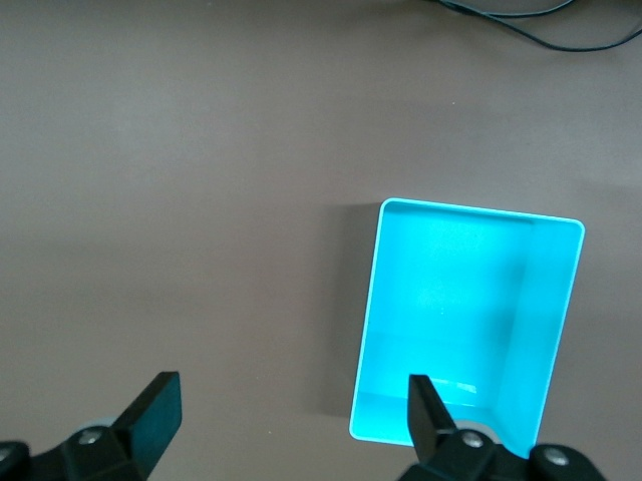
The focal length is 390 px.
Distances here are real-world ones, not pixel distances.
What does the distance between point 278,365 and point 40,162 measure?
0.472m

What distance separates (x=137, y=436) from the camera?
0.116 meters

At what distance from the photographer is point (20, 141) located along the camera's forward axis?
57.2 cm

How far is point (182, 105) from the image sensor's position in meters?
0.551

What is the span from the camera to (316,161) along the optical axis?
0.554 m

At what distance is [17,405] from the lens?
2.116 feet

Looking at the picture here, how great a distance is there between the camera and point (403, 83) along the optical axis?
20.89 inches

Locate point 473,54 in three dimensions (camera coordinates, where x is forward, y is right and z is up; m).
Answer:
(0.520, 0.203, 0.254)

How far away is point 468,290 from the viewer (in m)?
0.571

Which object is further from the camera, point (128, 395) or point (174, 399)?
point (128, 395)

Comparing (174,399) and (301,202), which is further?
(301,202)

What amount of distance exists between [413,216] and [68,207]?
51.8 centimetres

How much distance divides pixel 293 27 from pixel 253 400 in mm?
560

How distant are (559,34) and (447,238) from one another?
12.07 inches

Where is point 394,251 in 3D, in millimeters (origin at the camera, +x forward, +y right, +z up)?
(567, 104, -13)

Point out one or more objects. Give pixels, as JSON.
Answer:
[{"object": "bin", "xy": [367, 331]}]

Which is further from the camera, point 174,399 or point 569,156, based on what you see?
point 569,156

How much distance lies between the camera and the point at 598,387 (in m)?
0.585
